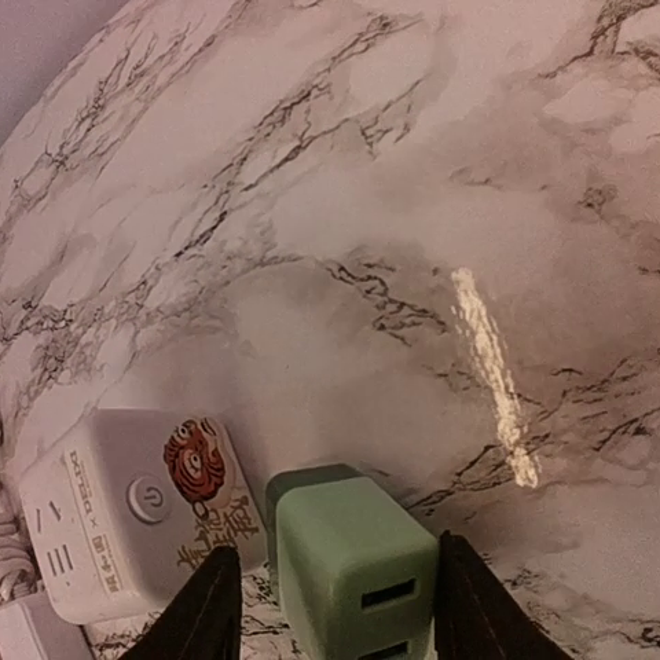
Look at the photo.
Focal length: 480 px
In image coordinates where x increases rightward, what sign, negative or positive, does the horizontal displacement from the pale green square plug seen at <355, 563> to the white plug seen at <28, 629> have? negative
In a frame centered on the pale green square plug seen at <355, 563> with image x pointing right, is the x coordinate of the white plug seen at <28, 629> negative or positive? negative
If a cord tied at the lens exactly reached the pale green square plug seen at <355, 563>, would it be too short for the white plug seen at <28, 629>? yes
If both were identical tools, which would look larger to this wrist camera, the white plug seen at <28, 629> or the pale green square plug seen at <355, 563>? the pale green square plug
